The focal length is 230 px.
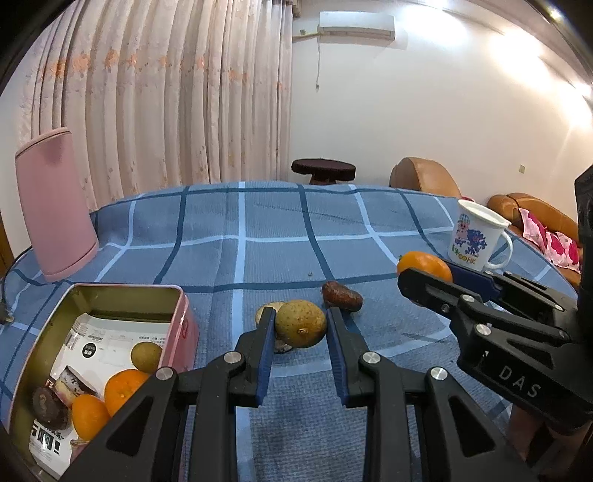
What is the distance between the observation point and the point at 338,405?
13.6 centimetres

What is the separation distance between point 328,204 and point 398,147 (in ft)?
7.59

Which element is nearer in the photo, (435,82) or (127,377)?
(127,377)

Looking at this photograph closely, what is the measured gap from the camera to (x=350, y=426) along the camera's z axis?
0.12 m

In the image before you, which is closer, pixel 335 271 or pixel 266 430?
pixel 266 430

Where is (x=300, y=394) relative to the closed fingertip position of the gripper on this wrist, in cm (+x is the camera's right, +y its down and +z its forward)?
(0.1, 6.6, 1.3)

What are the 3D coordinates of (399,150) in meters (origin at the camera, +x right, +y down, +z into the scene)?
(1.107, -1.158, 2.146)

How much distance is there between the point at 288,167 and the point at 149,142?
5.864 ft

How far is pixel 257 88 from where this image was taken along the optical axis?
1.59m

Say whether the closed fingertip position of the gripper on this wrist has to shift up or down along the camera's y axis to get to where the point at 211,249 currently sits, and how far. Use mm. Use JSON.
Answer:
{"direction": "up", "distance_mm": 43}

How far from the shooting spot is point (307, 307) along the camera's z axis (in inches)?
4.28

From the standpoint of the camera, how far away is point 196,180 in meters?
1.26

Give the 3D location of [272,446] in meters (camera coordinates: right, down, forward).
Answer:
(-0.017, 0.122, 0.107)

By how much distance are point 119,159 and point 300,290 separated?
1.08 m

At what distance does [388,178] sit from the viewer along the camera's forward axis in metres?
2.34

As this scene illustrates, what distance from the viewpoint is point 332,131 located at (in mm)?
2238

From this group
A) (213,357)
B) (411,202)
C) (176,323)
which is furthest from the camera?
(411,202)

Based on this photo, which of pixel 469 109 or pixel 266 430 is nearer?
pixel 266 430

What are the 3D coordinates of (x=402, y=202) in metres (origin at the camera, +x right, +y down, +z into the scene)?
(0.202, -0.102, 0.403)

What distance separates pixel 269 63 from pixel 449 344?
7.698ft

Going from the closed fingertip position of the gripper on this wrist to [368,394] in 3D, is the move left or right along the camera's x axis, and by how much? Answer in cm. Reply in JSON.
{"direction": "right", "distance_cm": 2.4}

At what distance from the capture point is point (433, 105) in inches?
69.07

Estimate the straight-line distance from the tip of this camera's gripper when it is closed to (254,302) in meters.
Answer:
0.10

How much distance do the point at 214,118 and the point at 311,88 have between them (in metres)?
1.42

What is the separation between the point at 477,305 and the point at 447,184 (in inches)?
54.98

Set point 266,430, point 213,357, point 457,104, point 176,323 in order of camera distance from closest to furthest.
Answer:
point 266,430
point 176,323
point 213,357
point 457,104

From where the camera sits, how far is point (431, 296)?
4.18 inches
